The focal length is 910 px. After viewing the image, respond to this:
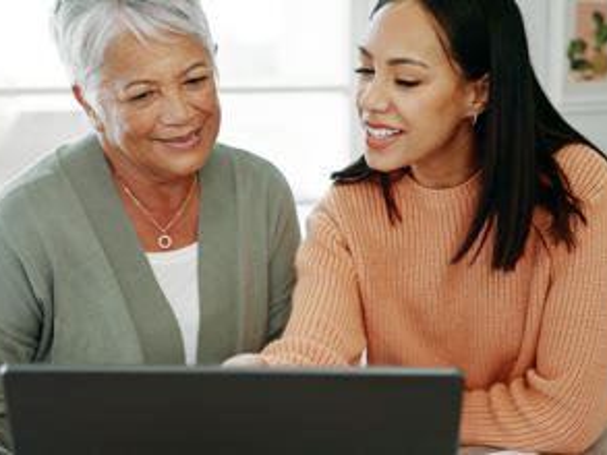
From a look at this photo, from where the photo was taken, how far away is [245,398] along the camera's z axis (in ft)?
2.32

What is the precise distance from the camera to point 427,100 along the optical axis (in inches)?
48.1

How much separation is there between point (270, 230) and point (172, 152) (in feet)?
0.76

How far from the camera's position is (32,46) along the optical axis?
2.02 m

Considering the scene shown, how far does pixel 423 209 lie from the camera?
4.42ft

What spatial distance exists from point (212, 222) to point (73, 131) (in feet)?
2.69

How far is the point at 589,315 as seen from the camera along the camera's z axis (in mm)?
1183

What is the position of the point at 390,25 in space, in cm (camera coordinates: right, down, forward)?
(12, -27, 122)

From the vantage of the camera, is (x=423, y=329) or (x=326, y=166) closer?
(x=423, y=329)

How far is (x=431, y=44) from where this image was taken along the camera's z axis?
47.4 inches

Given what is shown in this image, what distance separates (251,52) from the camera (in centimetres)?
218

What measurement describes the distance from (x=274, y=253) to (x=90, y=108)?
14.4 inches

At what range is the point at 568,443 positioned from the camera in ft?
3.74

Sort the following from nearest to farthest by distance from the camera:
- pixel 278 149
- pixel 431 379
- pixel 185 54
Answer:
pixel 431 379 < pixel 185 54 < pixel 278 149

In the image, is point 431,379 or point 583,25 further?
point 583,25

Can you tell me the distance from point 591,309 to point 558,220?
125 millimetres

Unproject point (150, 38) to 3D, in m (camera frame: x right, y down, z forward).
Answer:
(-0.20, -0.25, 1.20)

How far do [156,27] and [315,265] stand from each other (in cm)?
40

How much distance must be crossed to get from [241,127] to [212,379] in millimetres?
1538

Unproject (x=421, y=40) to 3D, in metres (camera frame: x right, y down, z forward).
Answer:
(0.16, -0.25, 1.20)

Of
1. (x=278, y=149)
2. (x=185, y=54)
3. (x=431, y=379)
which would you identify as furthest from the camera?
(x=278, y=149)

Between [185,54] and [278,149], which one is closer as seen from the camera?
[185,54]

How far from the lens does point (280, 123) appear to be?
7.32ft
